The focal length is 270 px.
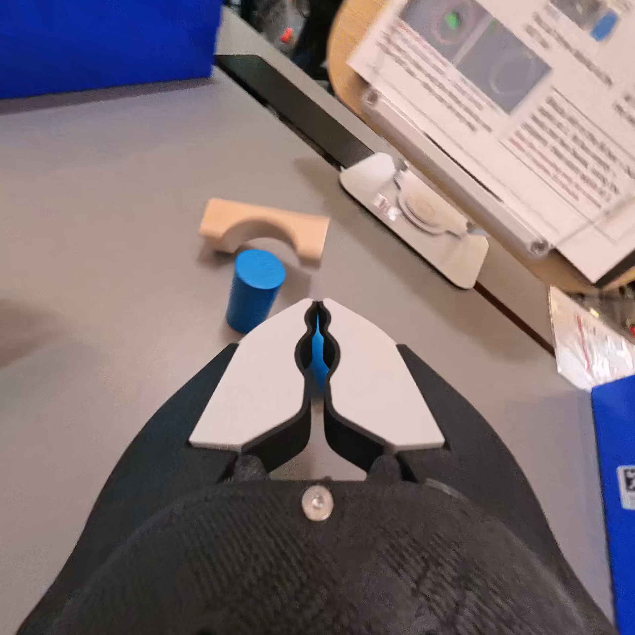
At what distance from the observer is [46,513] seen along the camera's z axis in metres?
0.12

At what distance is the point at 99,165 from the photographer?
0.717ft

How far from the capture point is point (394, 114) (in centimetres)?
22.8

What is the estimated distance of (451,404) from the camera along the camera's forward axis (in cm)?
7.4

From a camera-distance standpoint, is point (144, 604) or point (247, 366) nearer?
point (144, 604)

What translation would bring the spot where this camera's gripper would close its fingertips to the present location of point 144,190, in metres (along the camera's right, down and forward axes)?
(-0.146, -0.100, 0.079)

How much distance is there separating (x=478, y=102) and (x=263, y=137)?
0.760ft

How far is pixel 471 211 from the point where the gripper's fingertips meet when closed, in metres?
0.19

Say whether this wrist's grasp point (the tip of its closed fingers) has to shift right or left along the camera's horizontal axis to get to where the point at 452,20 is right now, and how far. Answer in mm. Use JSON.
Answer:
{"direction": "right", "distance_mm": 107}

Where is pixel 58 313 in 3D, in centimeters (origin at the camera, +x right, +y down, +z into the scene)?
(-15.4, -0.3, 15.9)

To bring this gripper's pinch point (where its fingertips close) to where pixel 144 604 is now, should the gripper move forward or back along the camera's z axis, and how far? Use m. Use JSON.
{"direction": "back", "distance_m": 0.106}

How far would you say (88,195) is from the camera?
202 mm

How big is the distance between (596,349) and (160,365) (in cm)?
56.4

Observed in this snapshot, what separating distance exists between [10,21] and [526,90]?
38.1 centimetres

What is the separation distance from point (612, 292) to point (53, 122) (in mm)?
3686

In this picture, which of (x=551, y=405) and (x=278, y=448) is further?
(x=551, y=405)

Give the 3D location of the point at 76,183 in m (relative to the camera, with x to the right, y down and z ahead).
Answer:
(-0.183, -0.102, 0.203)

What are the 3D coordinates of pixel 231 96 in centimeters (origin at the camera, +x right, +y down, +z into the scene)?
(-11.1, -28.4, 34.3)

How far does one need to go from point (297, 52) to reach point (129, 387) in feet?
7.54

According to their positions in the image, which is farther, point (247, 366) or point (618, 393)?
point (618, 393)

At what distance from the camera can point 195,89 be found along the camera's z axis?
1.053ft

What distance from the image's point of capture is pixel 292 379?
8.2 centimetres

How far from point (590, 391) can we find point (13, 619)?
52.2 cm

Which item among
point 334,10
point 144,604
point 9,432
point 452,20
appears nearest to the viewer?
point 144,604

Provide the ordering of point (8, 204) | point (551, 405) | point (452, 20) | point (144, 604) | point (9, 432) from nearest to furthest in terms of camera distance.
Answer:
point (144, 604) < point (9, 432) < point (8, 204) < point (452, 20) < point (551, 405)

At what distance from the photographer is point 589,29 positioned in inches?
7.53

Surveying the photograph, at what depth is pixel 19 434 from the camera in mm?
129
